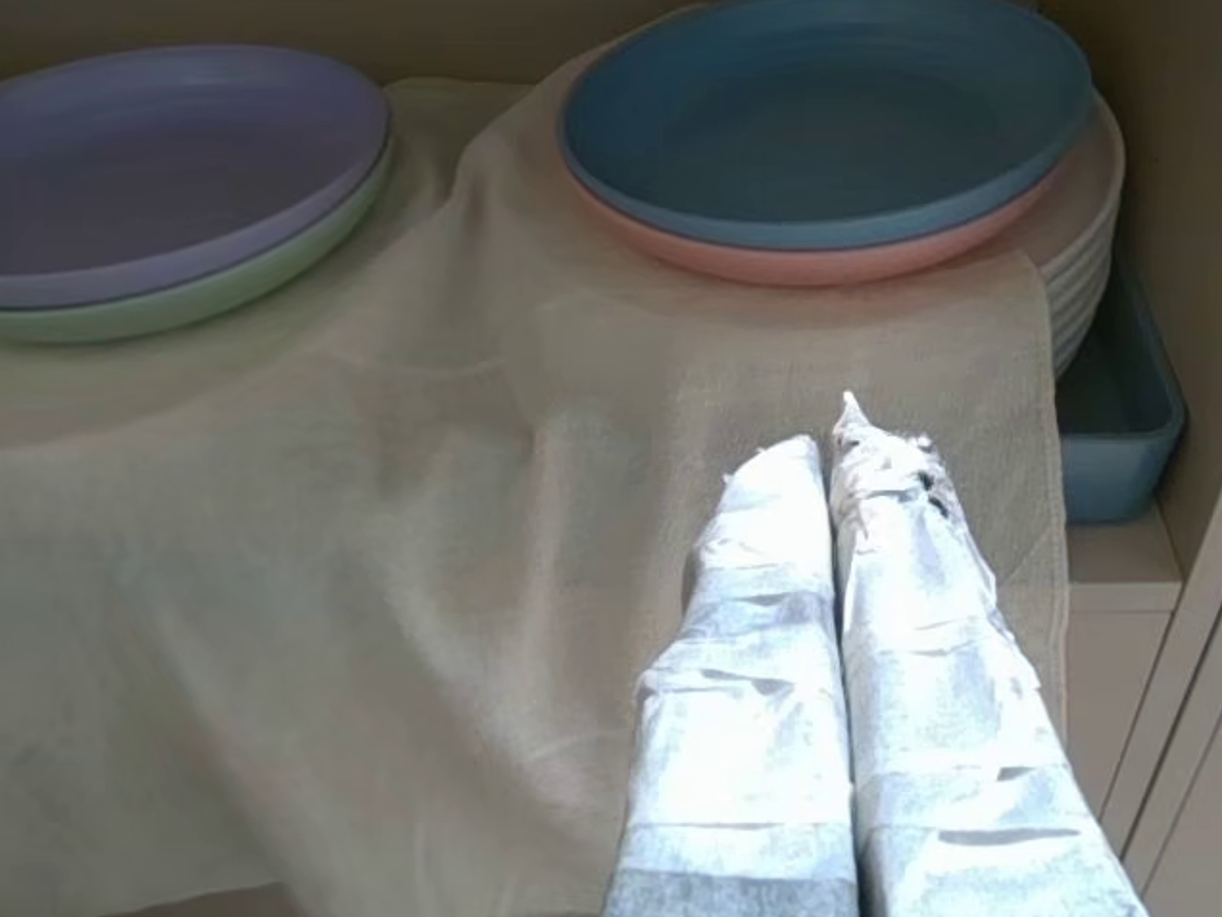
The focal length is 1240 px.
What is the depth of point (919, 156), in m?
0.466
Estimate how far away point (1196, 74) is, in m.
0.413
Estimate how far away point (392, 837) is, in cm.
47.1
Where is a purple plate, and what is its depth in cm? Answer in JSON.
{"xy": [118, 172], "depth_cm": 49.4}
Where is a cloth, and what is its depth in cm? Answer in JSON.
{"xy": [6, 639], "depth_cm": 42.0}
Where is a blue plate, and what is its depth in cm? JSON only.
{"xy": [836, 114], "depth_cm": 50.1}
